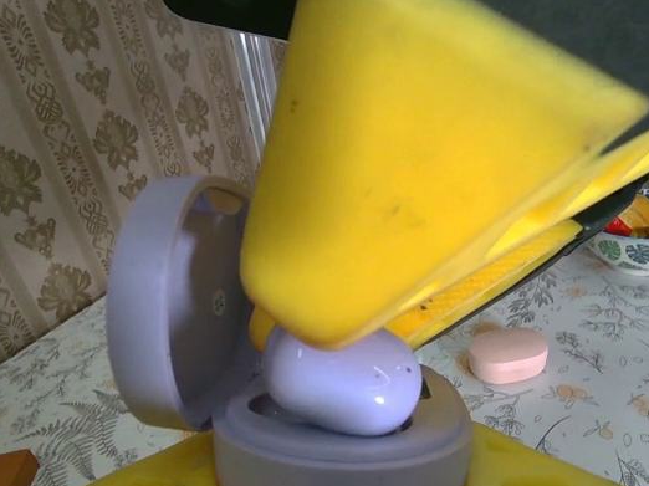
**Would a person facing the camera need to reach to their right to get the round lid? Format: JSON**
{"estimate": "yes"}

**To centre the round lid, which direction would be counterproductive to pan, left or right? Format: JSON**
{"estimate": "right"}

